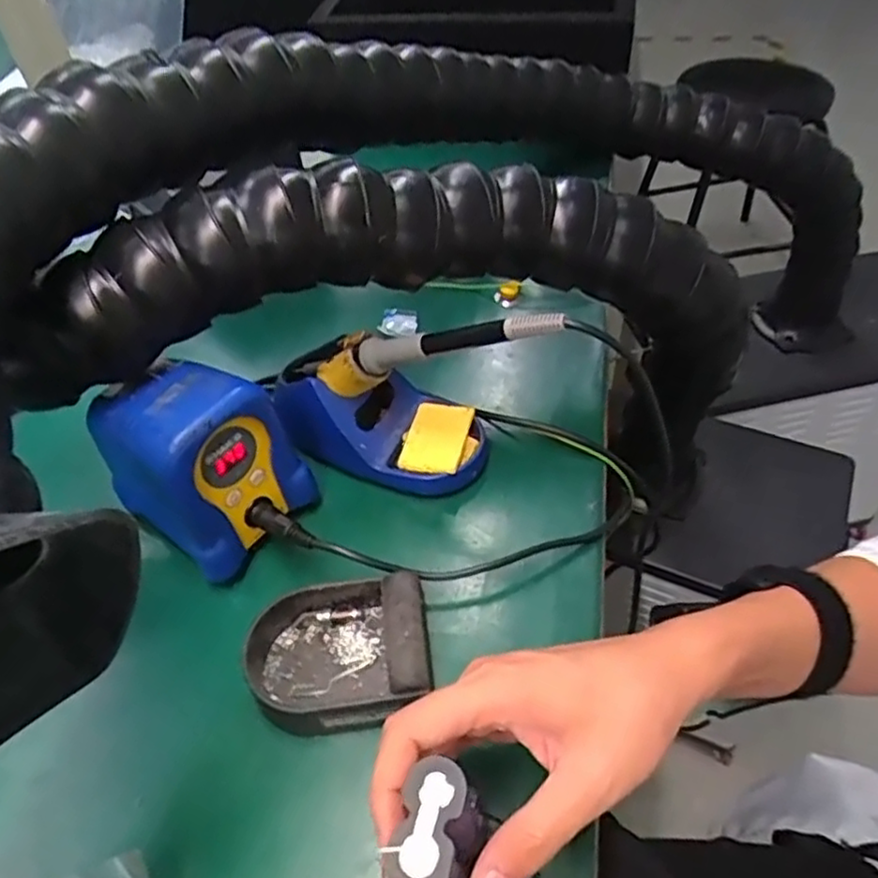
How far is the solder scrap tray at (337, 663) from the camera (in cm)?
38.3
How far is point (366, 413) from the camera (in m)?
0.436
